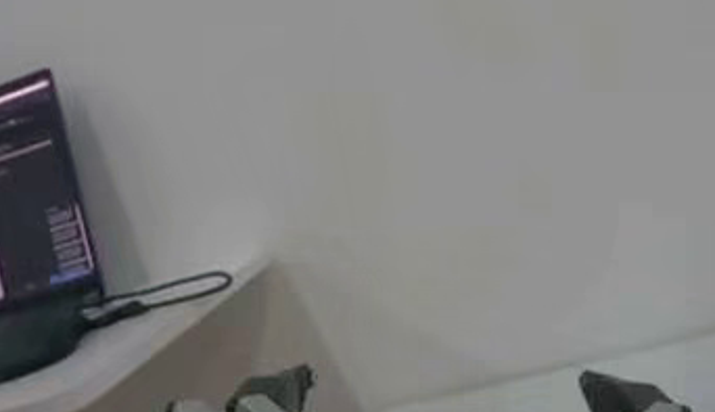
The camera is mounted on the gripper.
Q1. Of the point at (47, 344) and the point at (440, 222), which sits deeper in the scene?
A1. the point at (440, 222)

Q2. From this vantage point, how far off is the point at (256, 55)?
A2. about 75.5 cm

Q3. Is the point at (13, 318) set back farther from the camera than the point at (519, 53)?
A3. no

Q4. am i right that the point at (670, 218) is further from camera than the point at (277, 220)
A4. no

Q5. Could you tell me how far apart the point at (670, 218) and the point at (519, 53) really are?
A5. about 22.6 cm

